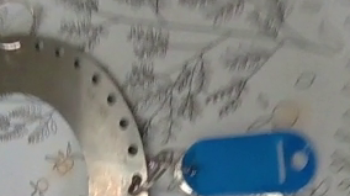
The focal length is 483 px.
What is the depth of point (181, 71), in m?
0.19
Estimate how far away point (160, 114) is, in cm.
19.0
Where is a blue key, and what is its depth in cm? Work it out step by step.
Pixel: (247, 166)
Edge pixels: (181, 168), (315, 160)
Size in the image = sqrt((315 - 181)^2 + (168 - 160)^2) = 134 px
Actual size: about 5.0 cm
Distance from the camera = focal length * actual size / size in the image = 483 * 5.0 / 134 = 18.0 cm
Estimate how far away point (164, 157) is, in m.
0.19
